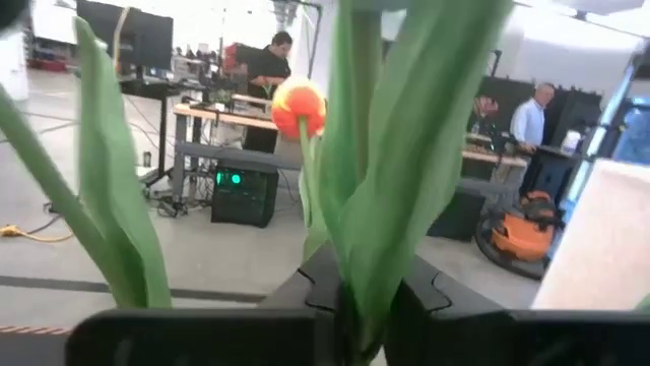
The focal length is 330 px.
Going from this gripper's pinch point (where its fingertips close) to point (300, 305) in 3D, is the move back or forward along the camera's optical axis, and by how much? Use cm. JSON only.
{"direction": "back", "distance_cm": 4.9}

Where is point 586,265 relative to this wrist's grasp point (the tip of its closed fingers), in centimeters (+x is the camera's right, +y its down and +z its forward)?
(11.2, 2.0, 4.4)

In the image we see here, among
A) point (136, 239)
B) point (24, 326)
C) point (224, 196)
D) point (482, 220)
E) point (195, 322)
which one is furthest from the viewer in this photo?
point (482, 220)

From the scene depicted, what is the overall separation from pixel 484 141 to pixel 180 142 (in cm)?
291.6

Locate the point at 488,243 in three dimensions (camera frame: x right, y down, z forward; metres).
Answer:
(1.531, 0.559, 3.095)

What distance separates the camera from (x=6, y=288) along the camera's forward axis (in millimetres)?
1608

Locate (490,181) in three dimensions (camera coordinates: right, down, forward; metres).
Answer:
(1.702, -0.029, 3.399)

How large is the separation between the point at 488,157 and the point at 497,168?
0.854 feet

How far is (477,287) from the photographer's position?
2.47m

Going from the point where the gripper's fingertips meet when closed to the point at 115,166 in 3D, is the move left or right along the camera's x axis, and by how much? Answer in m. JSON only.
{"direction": "left", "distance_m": 0.065}

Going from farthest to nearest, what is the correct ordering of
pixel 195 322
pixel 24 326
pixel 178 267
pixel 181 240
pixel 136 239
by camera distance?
pixel 181 240 > pixel 178 267 > pixel 24 326 > pixel 136 239 > pixel 195 322

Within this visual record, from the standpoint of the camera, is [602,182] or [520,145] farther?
[520,145]

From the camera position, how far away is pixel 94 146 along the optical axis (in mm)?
82

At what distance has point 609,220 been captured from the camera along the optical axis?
0.14m

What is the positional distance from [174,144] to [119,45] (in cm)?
83.6

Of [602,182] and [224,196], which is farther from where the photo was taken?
[224,196]

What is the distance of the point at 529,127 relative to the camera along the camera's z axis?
3341 millimetres

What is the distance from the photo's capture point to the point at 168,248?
2185 mm

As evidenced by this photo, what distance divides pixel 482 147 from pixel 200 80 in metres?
2.82

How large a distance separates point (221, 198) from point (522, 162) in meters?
2.91

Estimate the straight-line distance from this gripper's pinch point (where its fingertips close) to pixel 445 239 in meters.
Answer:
3.34

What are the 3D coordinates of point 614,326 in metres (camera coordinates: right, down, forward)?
(0.031, 0.015, 0.035)

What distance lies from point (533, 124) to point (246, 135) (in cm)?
285.3

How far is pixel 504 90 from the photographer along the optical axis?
334.3 centimetres

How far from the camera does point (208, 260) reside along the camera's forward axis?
215.4cm

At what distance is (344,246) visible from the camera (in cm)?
8.0
